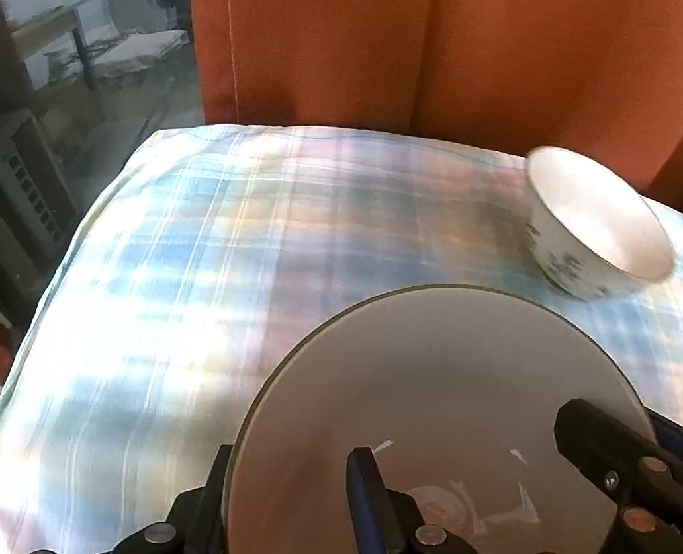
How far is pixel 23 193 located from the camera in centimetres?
99.9

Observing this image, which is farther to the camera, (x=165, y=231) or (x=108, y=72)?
(x=108, y=72)

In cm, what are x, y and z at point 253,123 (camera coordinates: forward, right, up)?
(38.2, -8.2, 15.6)

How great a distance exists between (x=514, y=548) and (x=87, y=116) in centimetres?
205.3

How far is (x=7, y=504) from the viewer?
137 millimetres

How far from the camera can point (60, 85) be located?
153.7 centimetres

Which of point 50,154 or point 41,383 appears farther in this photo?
point 50,154

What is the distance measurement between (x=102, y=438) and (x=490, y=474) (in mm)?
184

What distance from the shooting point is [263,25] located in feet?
0.981

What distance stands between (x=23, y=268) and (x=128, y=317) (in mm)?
1060

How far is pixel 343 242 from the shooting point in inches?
10.71

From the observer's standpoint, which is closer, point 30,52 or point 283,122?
point 283,122

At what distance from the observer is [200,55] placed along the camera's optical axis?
323 mm

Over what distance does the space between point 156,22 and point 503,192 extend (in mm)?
2081

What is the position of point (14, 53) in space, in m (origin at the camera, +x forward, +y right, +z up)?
(0.578, -0.670, 0.543)

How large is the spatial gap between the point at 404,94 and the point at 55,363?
337 millimetres

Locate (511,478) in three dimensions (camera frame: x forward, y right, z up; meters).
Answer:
(0.125, 0.064, -0.069)

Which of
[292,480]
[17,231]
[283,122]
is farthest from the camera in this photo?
[17,231]

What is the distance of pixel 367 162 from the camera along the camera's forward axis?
33.0 centimetres

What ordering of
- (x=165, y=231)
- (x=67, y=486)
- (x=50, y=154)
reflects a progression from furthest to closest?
(x=50, y=154), (x=165, y=231), (x=67, y=486)

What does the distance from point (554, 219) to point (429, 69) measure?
180mm

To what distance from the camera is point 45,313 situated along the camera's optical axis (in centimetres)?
21.8

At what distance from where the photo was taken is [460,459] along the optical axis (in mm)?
129
